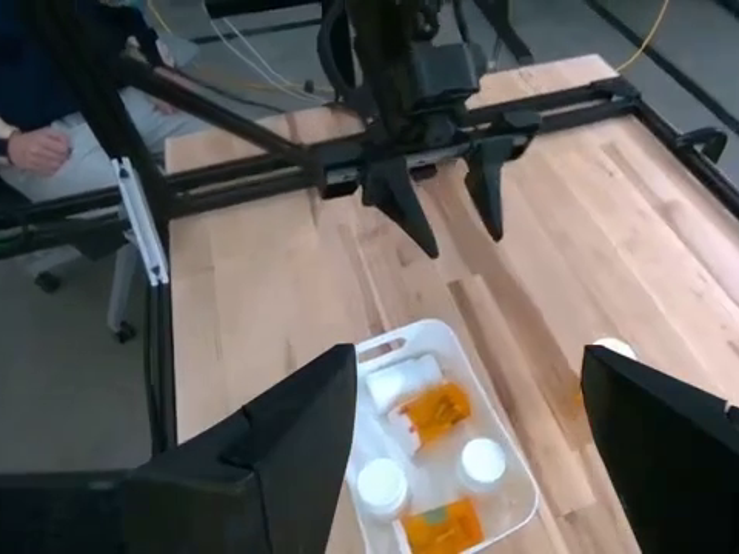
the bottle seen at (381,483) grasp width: 0.043m
